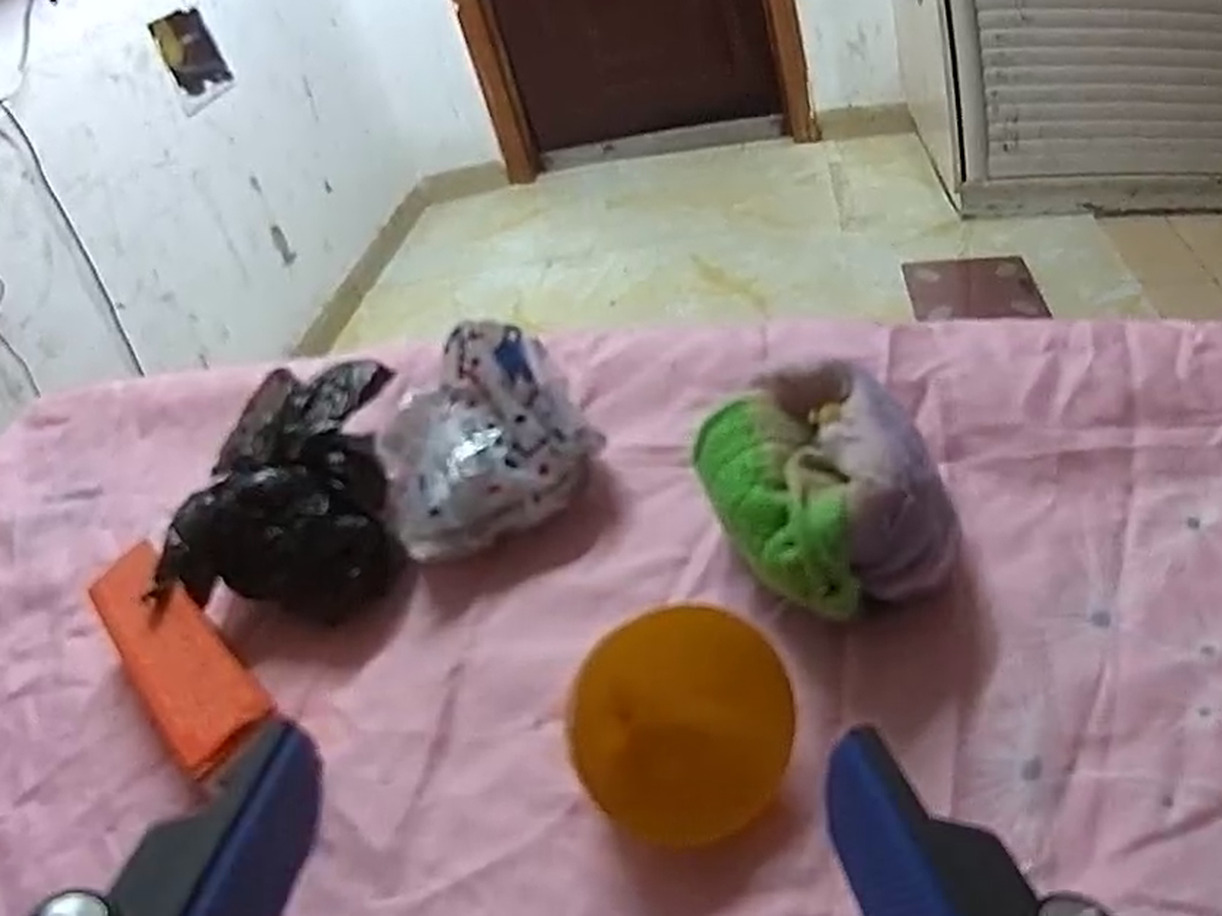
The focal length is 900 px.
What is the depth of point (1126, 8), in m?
1.362
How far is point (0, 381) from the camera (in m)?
1.128
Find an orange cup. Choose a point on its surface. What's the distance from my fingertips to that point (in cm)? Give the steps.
Where the fingertips would meet: at (578, 774), depth ≈ 12.9 cm
Orange cup: at (682, 723), depth ≈ 14.6 cm
Forward = object depth - fingertip depth = 14.6 - 12.9 = 1.7 cm
Right of the fingertips ≈ 1.7 cm
Down from the fingertips ≈ -0.4 cm
Total distance = √(forward² + right² + down²) = √(1.7² + 1.7² + (-0.4)²) = 2.4 cm
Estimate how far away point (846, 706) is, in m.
0.168
